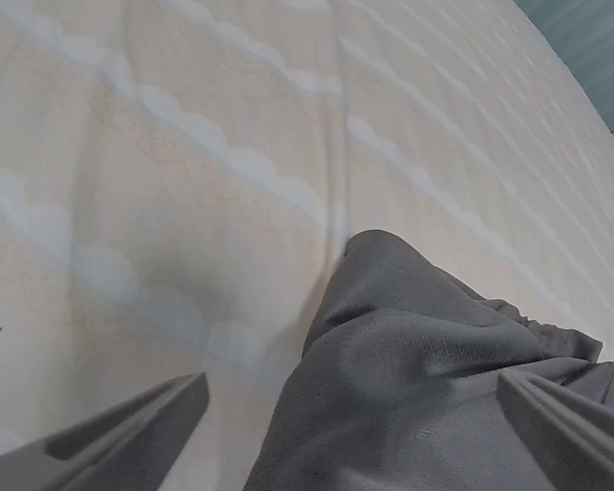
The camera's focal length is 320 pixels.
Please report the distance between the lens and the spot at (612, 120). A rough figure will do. 1.15m.
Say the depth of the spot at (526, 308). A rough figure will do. 0.23m.
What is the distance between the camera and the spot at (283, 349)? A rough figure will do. 0.13m.
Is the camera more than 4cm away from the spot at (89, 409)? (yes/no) Yes.
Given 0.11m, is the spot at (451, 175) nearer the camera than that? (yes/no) No.
